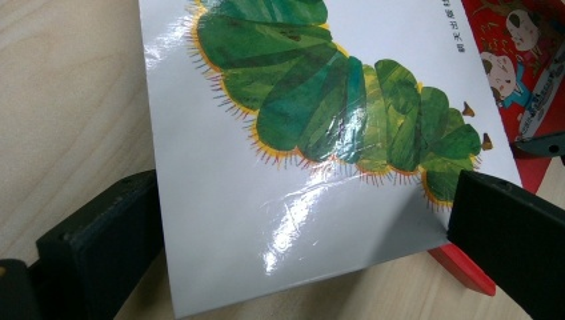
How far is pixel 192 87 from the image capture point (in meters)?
0.077

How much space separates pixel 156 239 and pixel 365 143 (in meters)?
0.068

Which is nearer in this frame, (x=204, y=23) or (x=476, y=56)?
(x=204, y=23)

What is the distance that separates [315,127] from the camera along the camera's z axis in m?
0.091

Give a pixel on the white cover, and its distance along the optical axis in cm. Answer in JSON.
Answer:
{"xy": [293, 134], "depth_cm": 8.9}

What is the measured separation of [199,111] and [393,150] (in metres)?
0.063

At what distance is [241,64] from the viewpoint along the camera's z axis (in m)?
0.089

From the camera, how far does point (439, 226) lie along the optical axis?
0.089m

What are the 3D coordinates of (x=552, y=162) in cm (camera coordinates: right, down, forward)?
(14.7, 0.1, 15.7)

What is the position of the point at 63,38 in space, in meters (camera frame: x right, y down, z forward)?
(-0.075, -0.042, 0.098)

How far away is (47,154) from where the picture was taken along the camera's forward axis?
0.090 metres

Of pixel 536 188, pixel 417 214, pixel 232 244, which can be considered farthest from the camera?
pixel 536 188

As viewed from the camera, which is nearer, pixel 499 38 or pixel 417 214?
pixel 417 214

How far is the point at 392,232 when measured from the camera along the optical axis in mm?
91

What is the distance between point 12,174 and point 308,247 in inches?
3.59

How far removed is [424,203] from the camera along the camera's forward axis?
0.305ft

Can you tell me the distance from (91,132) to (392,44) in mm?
109

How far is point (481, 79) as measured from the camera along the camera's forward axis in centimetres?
10.8
